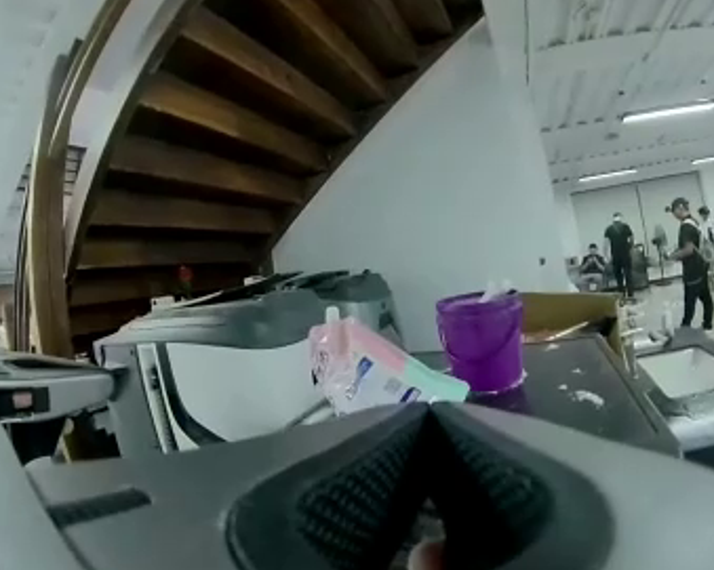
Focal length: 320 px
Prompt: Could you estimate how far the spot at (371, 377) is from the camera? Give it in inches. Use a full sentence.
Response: The distance from the camera to the spot at (371, 377) is 17.8 inches.

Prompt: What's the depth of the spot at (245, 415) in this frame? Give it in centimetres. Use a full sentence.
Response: From where the picture was taken, the spot at (245, 415) is about 71.5 centimetres away.

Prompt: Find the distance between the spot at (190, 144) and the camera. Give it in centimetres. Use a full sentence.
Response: Measured from the camera, the spot at (190, 144) is 132.1 centimetres away.

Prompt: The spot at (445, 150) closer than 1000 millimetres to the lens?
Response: No.

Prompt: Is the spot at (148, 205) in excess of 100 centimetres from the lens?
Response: Yes.

